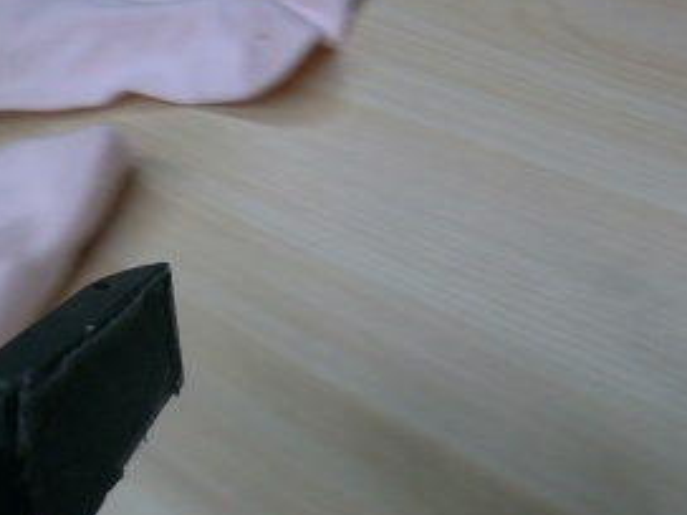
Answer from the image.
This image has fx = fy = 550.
Is pixel (370,342) nearer the camera than pixel (506,26), or is it the reverse? Answer: pixel (370,342)
Is pixel (541,46) nearer the camera than pixel (236,458), or is it the reverse? Answer: pixel (236,458)
How far back from the lens is pixel (529,390)? Answer: 127 millimeters
How far away from the viewer does pixel (357,460) sit? Answer: 128 millimeters
For this image, determine the depth of pixel (529,410). Answer: 125 millimeters
